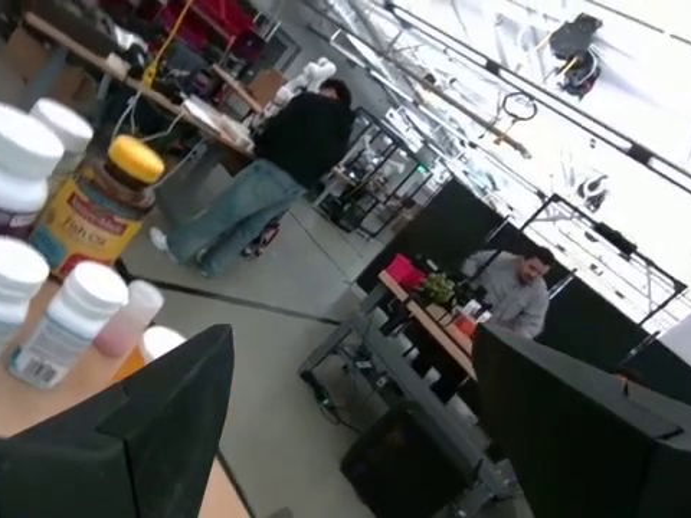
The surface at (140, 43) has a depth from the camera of 2.40 m.
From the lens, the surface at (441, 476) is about 2.08 m away.
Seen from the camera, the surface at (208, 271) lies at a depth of 2.94 m.
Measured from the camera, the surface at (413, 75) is 4.70 m away.
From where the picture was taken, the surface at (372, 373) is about 2.68 m away.
